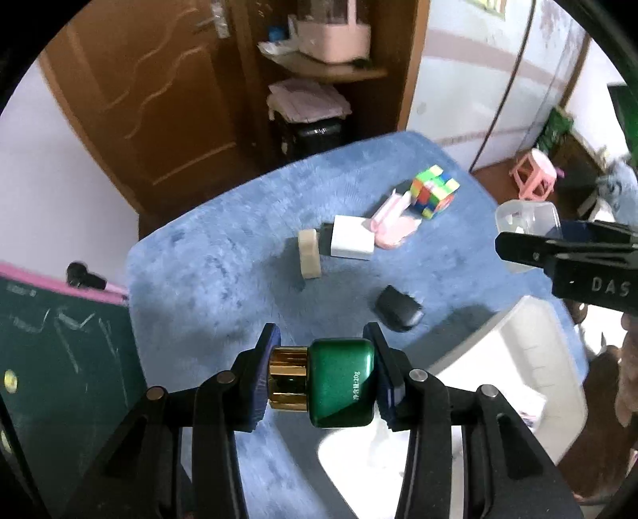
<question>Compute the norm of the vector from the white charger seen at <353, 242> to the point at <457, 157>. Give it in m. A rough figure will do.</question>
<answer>1.22 m</answer>
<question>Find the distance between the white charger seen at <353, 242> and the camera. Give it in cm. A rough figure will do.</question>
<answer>31 cm</answer>
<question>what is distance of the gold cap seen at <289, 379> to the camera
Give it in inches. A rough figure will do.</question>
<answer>3 in</answer>
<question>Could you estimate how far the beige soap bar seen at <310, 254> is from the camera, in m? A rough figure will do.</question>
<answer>0.30 m</answer>
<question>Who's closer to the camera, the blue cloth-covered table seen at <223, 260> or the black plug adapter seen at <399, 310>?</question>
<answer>the black plug adapter</answer>
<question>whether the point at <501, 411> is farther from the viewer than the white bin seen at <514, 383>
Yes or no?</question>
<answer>no</answer>
